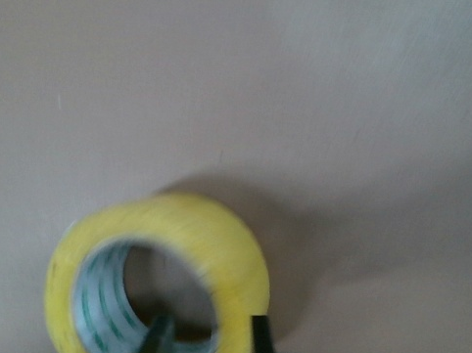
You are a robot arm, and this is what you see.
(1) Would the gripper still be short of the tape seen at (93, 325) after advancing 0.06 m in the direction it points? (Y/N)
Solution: N
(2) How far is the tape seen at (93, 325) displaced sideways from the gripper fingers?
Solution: 6.2 cm left or so.
